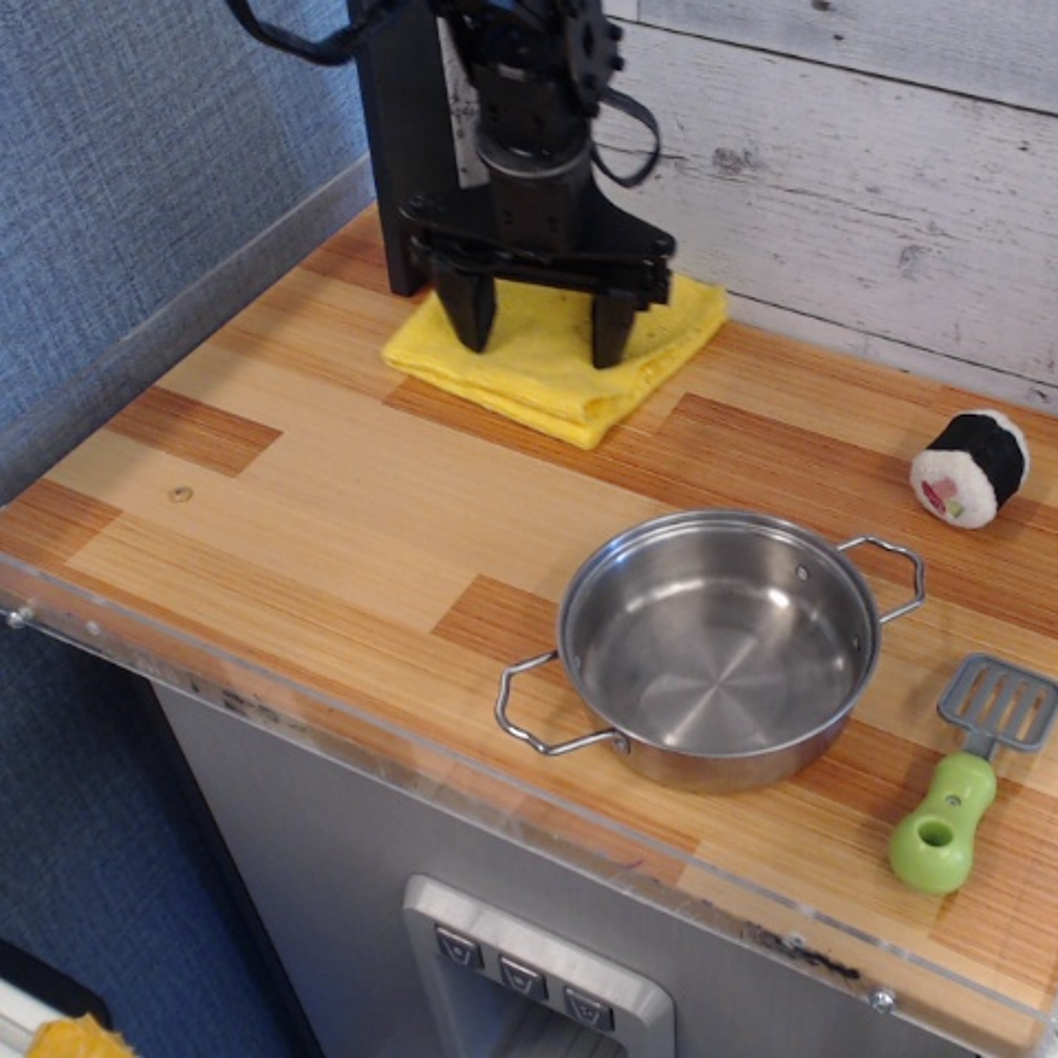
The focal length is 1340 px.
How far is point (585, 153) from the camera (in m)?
0.459
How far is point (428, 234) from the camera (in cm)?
51.1
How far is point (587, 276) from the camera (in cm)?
51.0
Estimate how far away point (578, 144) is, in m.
0.457
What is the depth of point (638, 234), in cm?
49.7
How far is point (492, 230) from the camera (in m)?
0.497
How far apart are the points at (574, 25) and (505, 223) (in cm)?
10.6
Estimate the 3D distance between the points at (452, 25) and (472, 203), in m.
0.092
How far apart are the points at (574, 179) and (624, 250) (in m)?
0.034
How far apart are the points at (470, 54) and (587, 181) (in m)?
0.068
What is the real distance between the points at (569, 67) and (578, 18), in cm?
4.5
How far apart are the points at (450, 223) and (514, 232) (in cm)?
2.8
